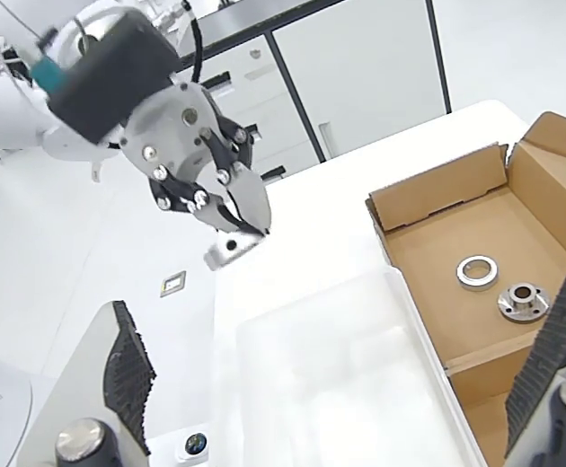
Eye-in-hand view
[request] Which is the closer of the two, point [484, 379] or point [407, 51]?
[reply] Point [484, 379].
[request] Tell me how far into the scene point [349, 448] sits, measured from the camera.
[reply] Roughly 17.0 in.
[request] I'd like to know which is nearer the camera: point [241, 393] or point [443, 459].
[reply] Point [443, 459].
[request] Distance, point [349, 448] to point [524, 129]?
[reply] Roughly 23.6 in.
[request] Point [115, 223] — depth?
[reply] Roughly 108.0 in.
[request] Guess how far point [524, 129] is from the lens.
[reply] Roughly 27.8 in.
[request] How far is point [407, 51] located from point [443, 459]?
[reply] Roughly 36.4 in.
